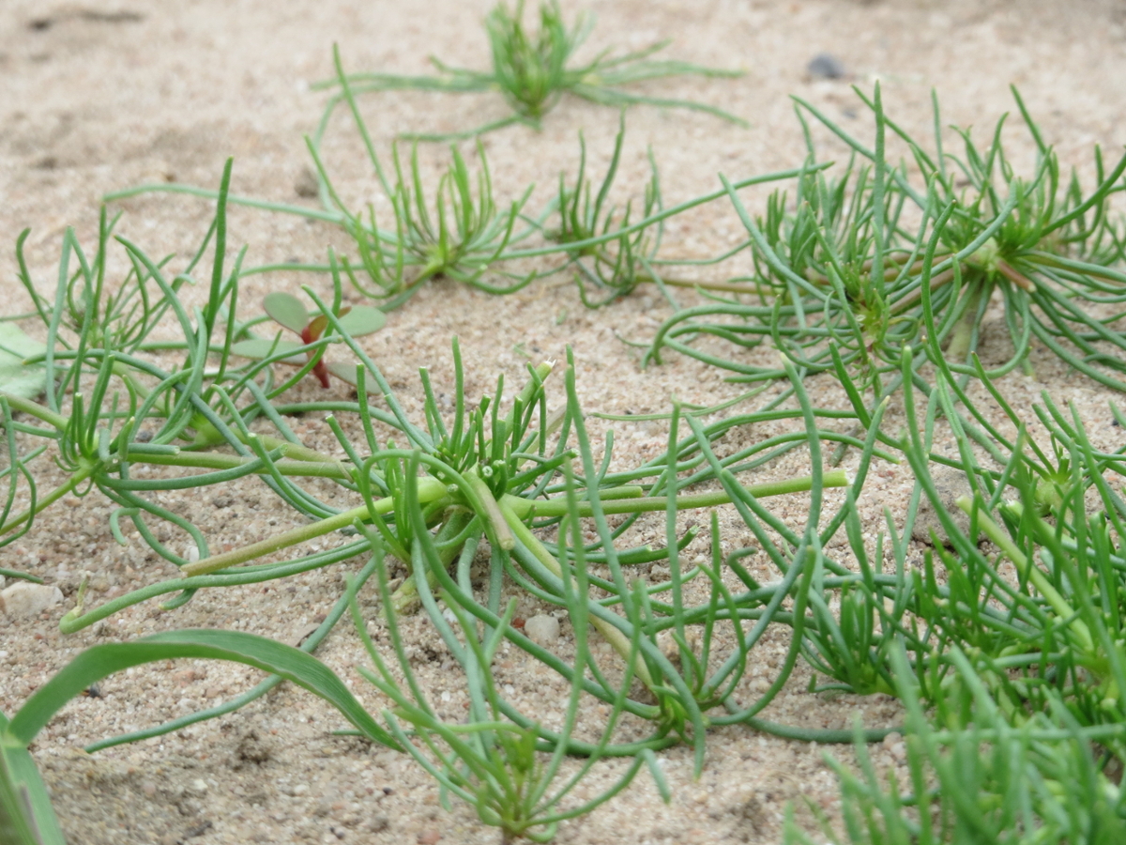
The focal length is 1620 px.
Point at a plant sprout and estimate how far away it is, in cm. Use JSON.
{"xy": [310, 333], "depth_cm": 28.0}
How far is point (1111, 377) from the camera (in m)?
0.271
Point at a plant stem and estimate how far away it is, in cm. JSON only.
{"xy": [663, 500], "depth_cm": 23.6}
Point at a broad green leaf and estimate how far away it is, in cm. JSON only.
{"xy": [266, 349], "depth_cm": 27.7}
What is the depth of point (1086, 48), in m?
0.397
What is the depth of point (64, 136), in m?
0.369
